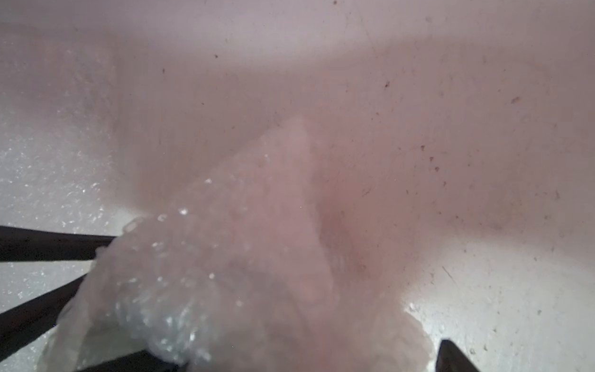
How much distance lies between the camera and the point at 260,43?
0.563ft

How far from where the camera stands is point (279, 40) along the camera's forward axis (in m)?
0.168

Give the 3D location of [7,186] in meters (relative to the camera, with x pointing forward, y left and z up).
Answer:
(0.250, 0.202, 0.001)

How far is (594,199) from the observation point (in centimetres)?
12.5

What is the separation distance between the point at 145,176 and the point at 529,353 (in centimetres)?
22.6

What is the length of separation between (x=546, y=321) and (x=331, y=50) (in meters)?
0.158

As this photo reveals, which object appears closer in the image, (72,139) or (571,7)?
(571,7)

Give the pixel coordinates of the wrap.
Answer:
(264, 288)

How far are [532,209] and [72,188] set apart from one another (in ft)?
0.889

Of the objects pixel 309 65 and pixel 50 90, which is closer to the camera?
pixel 309 65

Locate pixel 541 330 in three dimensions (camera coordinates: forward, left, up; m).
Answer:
(0.137, -0.114, -0.063)

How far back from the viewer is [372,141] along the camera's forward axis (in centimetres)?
15.6

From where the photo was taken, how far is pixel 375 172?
0.157 metres

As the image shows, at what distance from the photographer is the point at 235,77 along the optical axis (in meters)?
0.179

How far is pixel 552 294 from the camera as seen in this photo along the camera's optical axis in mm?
134

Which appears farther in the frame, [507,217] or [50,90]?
[50,90]

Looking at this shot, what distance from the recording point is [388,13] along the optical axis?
0.148m

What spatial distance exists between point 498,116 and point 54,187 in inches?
10.76
